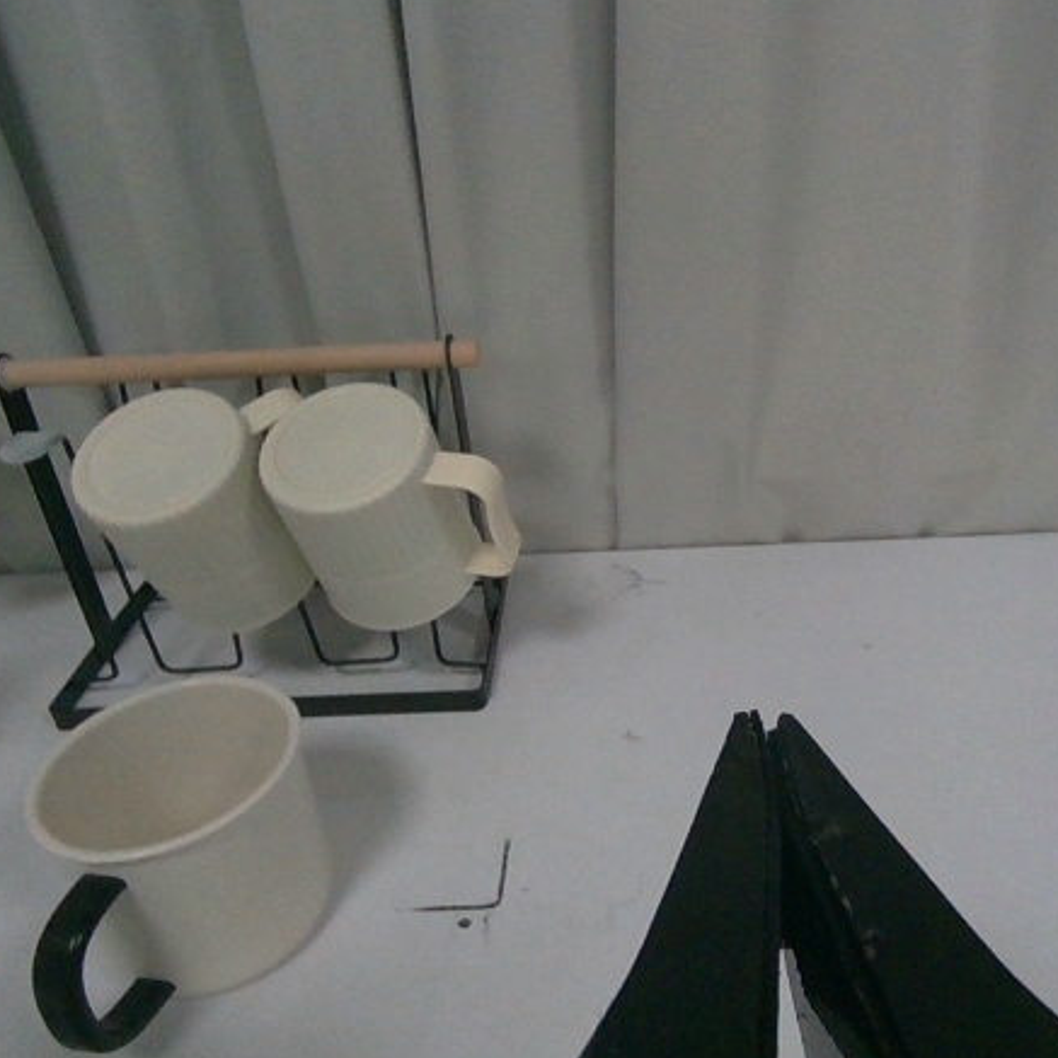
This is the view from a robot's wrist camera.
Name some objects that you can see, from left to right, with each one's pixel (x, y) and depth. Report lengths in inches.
white mug: [170, 478]; 15.9 in
white mug: [187, 809]; 15.8 in
white mug: [393, 526]; 16.5 in

